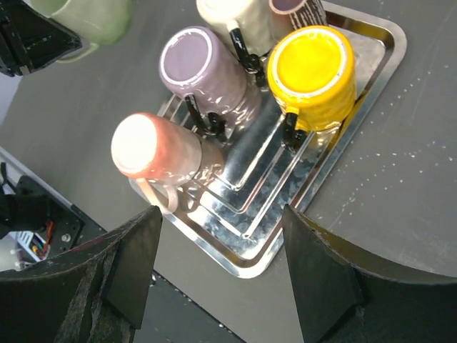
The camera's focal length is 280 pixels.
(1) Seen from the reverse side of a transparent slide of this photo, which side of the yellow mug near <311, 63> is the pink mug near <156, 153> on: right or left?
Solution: right
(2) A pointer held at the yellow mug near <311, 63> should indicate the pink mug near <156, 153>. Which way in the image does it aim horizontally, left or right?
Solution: left
